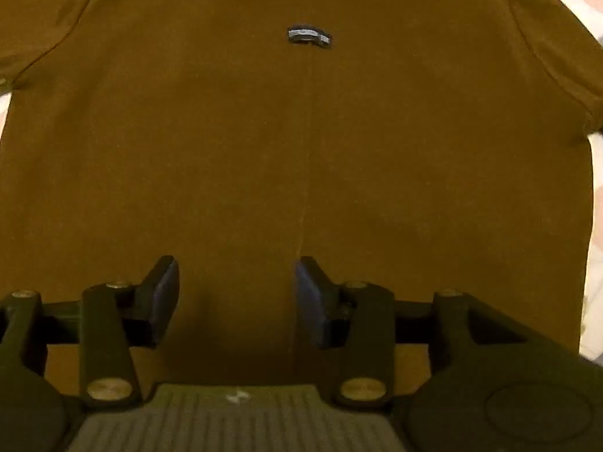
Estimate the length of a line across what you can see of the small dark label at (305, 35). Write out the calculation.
True size: about 3.1 cm
Edges: (287, 32), (331, 40)
Apparent size = sqrt((331 - 287)^2 + (40 - 32)^2) = 45 px
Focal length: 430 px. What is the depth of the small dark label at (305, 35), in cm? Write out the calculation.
Depth = focal length * true size / apparent size = 430 * 3.1 / 45 = 29.6 cm
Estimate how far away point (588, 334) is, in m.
0.207
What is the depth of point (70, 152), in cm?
27.4
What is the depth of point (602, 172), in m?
0.230
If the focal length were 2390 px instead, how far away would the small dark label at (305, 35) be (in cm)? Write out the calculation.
Depth = focal length * true size / apparent size = 2390 * 3.1 / 45 = 164.6 cm
